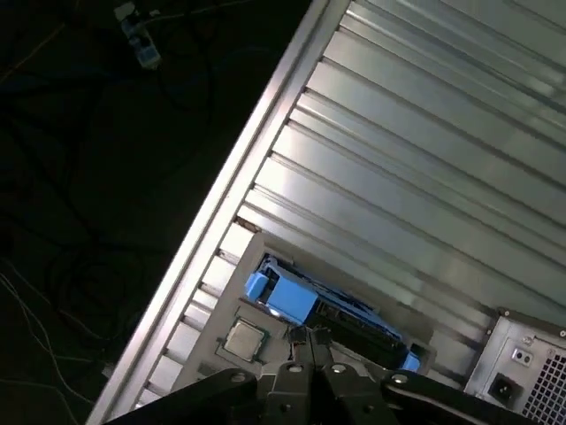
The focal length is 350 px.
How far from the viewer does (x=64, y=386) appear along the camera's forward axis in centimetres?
118.2

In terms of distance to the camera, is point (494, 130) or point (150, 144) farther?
point (150, 144)

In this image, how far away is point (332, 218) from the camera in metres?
0.373

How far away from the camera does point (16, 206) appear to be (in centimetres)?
116.3

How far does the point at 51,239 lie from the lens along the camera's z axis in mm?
1171

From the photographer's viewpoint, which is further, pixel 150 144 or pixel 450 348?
pixel 150 144

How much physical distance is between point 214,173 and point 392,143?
2.887ft

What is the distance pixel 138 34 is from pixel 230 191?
1063 mm

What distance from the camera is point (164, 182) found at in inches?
46.37

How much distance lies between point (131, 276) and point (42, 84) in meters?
0.698

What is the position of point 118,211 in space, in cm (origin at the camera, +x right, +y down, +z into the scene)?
(-55.2, -2.0, 117.4)

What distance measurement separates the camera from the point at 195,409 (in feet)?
0.308

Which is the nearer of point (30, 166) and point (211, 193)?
point (211, 193)

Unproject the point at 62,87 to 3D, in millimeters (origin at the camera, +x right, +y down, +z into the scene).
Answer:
(-729, -429, 1144)

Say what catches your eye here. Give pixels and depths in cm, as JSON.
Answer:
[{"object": "ribbed table", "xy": [424, 159], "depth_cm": 37.7}, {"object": "disk", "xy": [336, 312], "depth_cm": 21.9}]

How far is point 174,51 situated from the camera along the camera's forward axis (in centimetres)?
118.3

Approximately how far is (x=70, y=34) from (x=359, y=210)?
4.143ft

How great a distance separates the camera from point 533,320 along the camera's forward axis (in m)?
0.320
